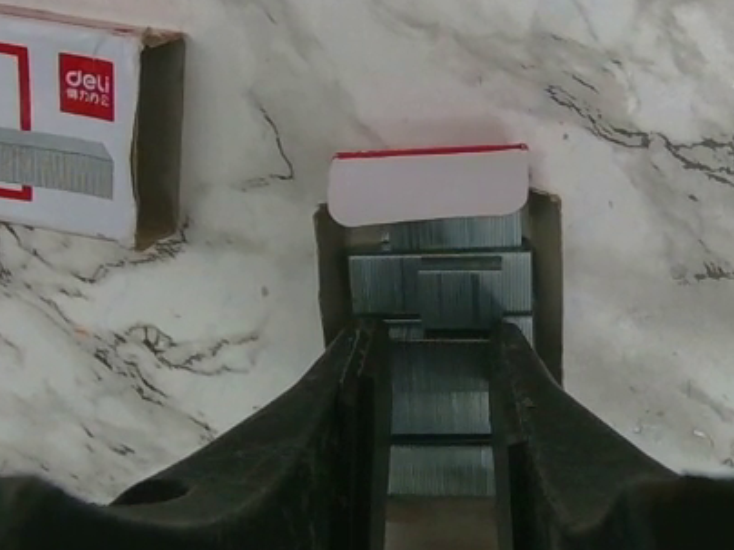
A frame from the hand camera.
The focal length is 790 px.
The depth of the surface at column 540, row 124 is 5.5 inches.
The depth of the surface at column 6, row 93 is 5.4 inches.
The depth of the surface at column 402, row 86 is 5.6 inches.
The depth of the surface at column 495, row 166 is 5.1 inches.
